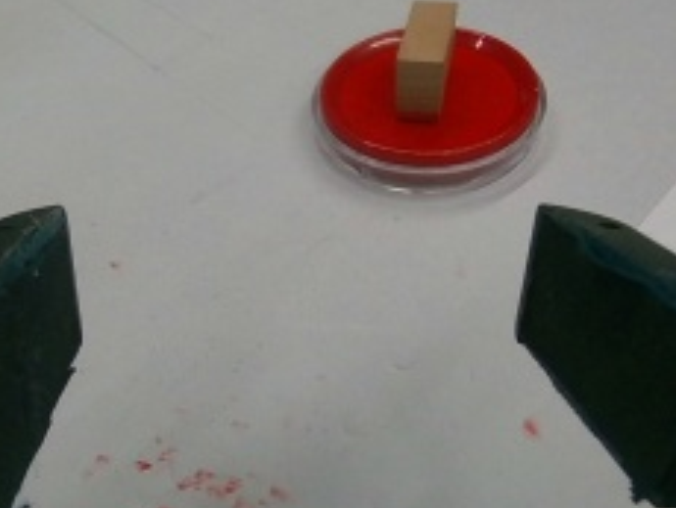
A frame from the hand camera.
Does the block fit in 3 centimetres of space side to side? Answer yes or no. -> yes
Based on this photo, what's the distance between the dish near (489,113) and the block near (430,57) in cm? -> 3.2
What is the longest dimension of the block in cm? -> 4.2
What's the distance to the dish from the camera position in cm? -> 21.7
